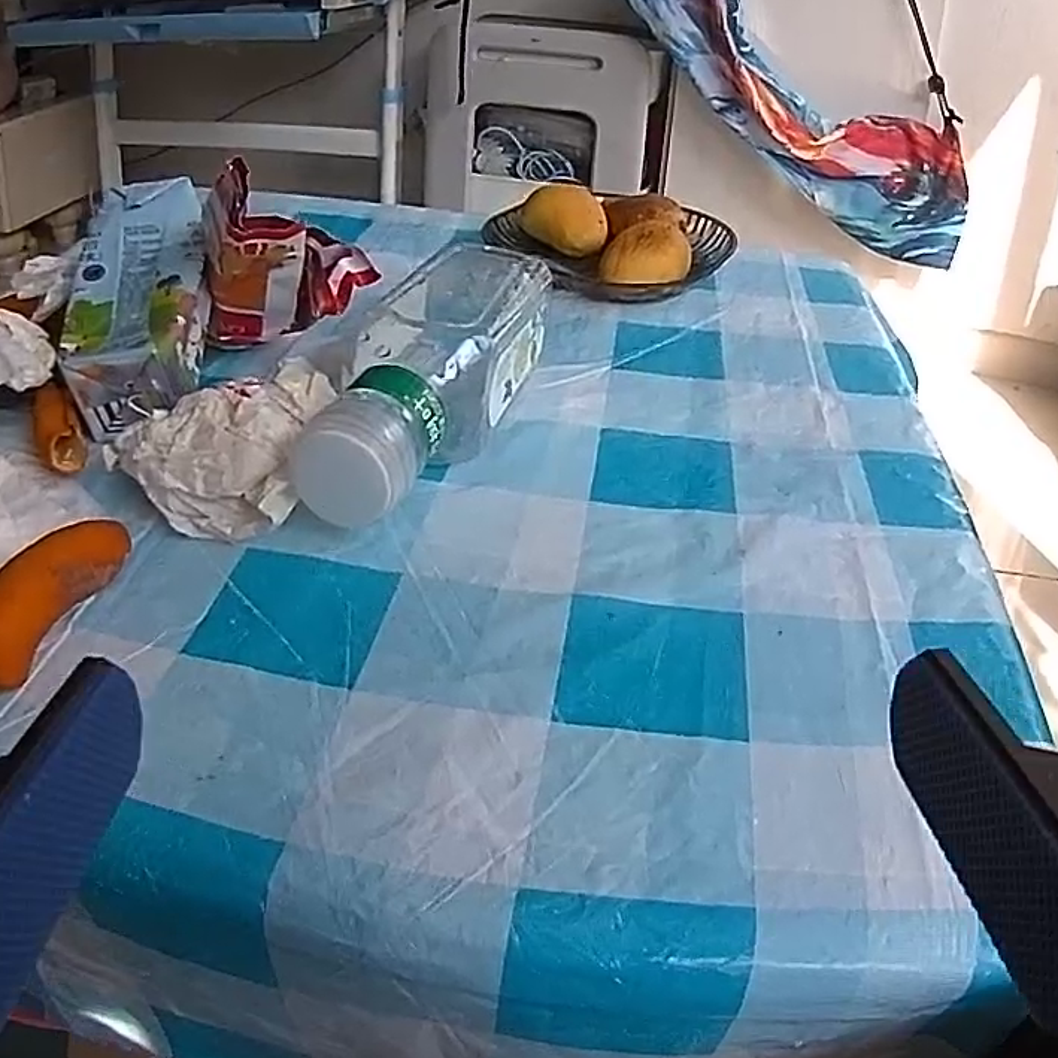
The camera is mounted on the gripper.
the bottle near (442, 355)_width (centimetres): 6.6
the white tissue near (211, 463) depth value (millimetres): 310
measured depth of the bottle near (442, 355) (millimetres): 342
